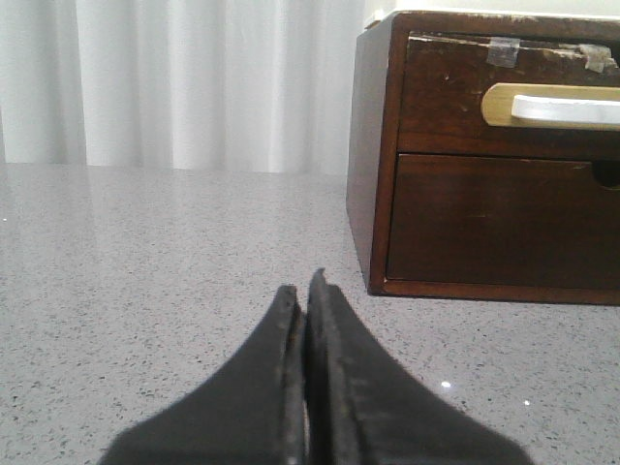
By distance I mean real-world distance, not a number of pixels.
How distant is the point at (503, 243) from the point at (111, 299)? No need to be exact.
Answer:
12 inches
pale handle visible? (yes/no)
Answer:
yes
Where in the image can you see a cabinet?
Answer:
(373, 156)
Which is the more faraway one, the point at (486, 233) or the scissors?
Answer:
scissors not found
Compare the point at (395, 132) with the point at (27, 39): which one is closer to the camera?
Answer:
the point at (395, 132)
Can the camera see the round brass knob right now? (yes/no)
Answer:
no
